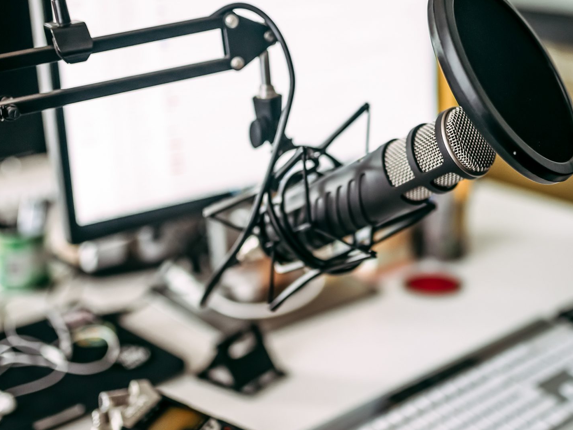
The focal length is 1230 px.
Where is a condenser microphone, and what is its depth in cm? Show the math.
Position in the image: (376, 186)
Opposite edges: (268, 239), (483, 137)
Size in the image = √((483 − 268)² + (239 − 137)²) = 238 px
Actual size ≈ 17.6 cm
Depth = focal length × actual size / size in the image = 1230 × 17.6 / 238 = 91.0 cm
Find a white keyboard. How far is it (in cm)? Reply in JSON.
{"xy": [458, 424], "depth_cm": 106.7}
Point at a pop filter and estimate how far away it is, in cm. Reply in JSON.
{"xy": [502, 75], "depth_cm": 80.8}
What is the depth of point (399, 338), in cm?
124.2
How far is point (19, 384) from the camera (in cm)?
111.8
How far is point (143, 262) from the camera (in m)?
1.39
